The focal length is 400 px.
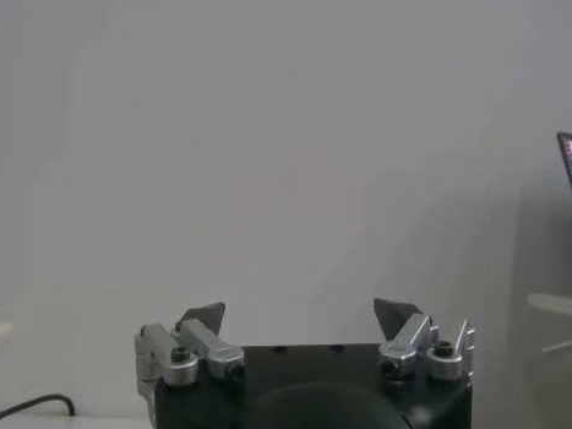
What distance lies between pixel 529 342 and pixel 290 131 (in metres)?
0.500

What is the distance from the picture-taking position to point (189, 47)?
0.556 meters

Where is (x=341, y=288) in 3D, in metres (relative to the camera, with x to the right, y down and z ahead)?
(0.081, 0.108, 0.586)

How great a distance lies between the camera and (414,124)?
2.004 ft

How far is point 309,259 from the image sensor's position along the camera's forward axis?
22.85 inches

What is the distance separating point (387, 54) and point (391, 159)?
0.157 meters

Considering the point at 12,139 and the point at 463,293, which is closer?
the point at 12,139

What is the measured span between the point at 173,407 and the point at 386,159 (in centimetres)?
52.7

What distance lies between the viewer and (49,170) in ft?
1.754

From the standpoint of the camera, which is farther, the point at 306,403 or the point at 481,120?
the point at 481,120

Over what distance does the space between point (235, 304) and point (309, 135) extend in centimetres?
26.2

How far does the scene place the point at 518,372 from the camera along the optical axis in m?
0.624

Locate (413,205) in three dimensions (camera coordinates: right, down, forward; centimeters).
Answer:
(19.3, -1.4, 60.7)

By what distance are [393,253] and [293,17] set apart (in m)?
0.369

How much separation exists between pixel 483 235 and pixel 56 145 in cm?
62.9

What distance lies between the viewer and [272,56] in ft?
1.882

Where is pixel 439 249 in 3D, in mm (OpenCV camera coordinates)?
(234, 53, 611)

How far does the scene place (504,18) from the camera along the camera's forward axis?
2.085ft

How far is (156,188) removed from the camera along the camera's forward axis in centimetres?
55.2

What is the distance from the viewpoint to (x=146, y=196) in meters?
0.550

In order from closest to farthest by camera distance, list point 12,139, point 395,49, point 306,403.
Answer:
point 306,403, point 12,139, point 395,49

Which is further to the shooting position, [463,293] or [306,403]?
[463,293]

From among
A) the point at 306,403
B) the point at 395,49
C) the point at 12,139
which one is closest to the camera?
the point at 306,403
